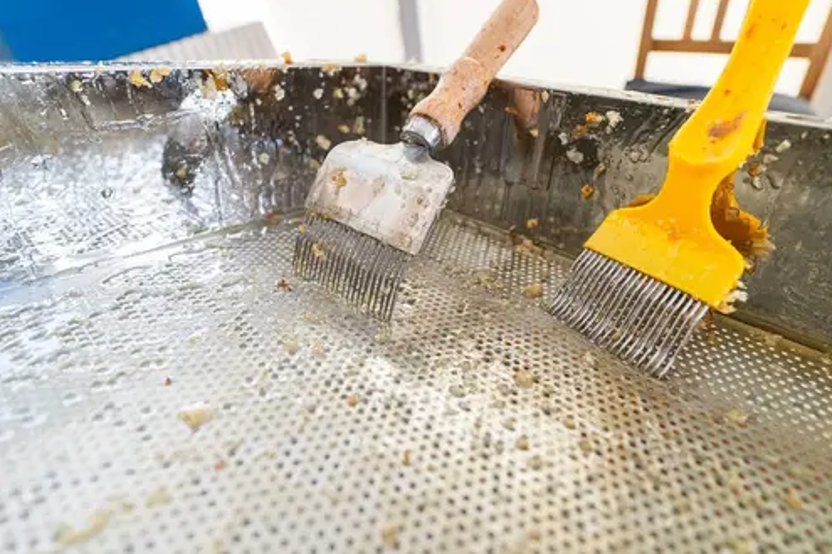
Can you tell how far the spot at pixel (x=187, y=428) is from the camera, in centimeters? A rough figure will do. 25 centimeters
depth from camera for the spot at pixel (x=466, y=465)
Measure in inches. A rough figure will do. 10 inches
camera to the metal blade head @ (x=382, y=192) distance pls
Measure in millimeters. 309 millimeters
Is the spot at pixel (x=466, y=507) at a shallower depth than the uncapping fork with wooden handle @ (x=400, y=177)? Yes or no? yes
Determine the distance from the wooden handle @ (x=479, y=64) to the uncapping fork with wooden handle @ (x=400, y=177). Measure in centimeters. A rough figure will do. 8 centimeters
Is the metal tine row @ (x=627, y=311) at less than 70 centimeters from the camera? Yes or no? yes
